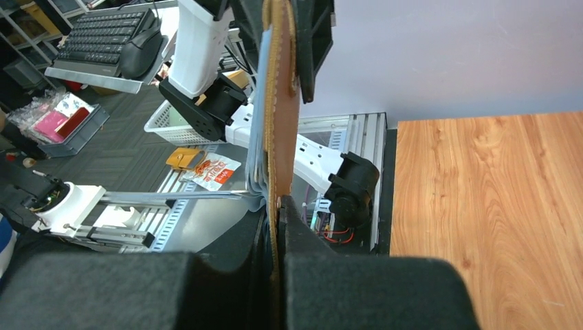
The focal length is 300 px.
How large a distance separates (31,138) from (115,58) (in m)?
3.411

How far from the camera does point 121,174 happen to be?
2.462 m

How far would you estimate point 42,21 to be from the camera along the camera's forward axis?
11.815ft

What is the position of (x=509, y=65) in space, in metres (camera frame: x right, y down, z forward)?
(0.435, -0.193, 0.578)

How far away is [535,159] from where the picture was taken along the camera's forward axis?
0.537m

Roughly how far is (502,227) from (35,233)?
111.1 cm

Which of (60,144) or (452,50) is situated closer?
(452,50)

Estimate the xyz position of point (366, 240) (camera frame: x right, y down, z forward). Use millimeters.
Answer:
(139, 138, 530)

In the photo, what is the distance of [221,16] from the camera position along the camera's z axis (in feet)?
1.054

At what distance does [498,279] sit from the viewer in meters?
0.429

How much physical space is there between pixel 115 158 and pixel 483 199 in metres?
2.905

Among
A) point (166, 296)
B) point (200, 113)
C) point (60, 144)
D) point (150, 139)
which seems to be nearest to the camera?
point (166, 296)

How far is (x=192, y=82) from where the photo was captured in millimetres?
430

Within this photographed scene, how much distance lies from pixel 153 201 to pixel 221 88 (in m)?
0.420

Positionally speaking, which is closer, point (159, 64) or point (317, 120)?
point (159, 64)

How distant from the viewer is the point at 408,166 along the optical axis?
24.20 inches

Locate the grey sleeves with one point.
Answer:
(258, 137)

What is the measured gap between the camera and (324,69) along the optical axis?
0.695 metres
